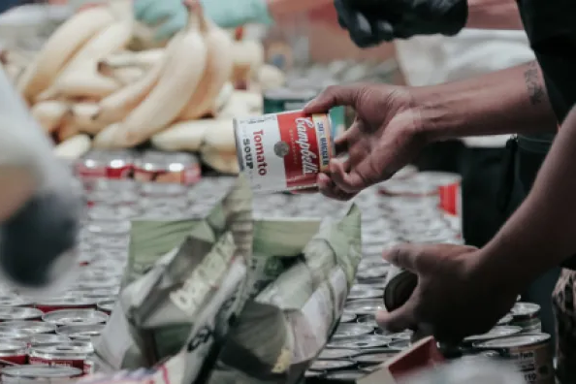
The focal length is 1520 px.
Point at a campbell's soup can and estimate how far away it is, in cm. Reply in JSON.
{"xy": [283, 149], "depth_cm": 152.3}
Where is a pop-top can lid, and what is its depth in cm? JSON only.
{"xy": [41, 371], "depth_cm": 129.2}
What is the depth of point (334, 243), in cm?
136.9
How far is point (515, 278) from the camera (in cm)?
129.1
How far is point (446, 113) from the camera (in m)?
1.52
